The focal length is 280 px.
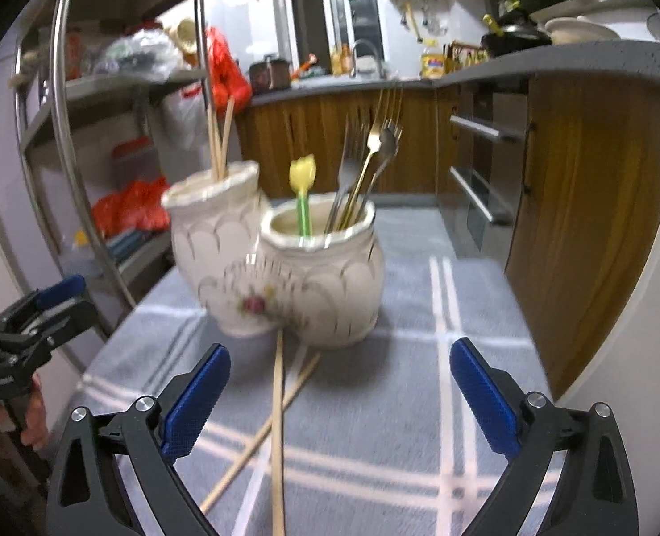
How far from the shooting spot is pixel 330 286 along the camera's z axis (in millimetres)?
173

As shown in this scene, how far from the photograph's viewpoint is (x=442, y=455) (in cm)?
12.7

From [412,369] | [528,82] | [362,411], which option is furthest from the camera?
[528,82]

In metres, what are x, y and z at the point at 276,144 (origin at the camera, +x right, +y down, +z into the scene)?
(-0.335, -0.750, 1.538)

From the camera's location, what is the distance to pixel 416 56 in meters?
1.466

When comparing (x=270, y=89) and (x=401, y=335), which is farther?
(x=270, y=89)

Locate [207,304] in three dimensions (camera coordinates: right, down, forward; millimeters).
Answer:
(-99, 29, 206)

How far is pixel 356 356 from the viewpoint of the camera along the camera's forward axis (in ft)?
0.672

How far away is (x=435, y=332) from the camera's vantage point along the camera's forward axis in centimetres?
21.0

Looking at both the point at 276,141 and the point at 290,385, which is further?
the point at 276,141

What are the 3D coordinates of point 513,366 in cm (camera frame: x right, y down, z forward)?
(13.8, 7.6, 16.5)

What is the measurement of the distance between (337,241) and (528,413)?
0.434 ft

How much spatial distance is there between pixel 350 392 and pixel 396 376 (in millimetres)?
36

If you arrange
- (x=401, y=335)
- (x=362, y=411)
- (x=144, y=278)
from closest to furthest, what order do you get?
(x=362, y=411)
(x=401, y=335)
(x=144, y=278)

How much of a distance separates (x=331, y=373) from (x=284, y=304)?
6.3 centimetres

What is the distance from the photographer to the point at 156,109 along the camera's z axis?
2.733ft

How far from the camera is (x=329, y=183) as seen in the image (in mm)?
1635

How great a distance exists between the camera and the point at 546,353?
14.12 inches

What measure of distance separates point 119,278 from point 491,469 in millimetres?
669

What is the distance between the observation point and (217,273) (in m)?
0.186

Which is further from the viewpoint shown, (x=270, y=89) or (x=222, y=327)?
(x=270, y=89)

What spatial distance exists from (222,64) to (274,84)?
42.1 centimetres

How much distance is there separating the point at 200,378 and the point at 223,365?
0.063 feet
